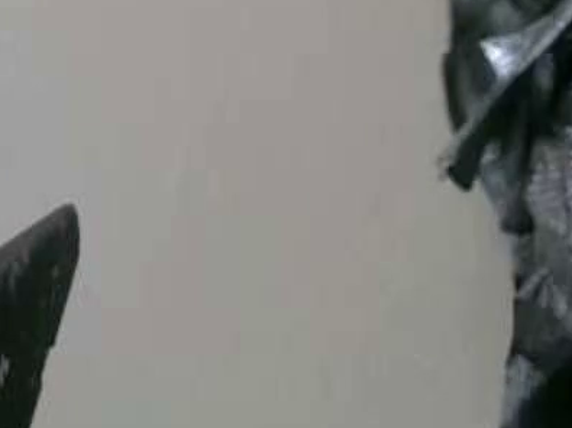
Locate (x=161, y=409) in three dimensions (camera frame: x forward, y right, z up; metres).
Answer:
(0.290, -0.051, -0.059)

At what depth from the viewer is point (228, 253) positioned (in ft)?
0.797

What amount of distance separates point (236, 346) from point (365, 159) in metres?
0.080

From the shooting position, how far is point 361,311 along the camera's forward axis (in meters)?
0.197

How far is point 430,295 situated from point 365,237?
0.92 inches

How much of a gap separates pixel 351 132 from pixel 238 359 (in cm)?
8.2

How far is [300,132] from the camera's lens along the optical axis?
0.210m

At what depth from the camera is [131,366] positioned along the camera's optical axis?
1.009 ft

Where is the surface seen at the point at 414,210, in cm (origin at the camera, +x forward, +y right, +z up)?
(17.9, 3.3, 0.1)

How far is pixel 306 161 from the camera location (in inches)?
8.19

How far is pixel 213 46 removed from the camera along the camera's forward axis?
24.2 cm

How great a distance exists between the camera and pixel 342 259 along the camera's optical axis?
0.200 m

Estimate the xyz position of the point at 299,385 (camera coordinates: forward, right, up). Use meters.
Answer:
(0.221, 0.004, -0.040)

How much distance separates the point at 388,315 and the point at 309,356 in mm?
35

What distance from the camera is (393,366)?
19.2 cm

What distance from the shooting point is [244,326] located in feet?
0.787

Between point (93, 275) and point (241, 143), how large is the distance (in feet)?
0.429
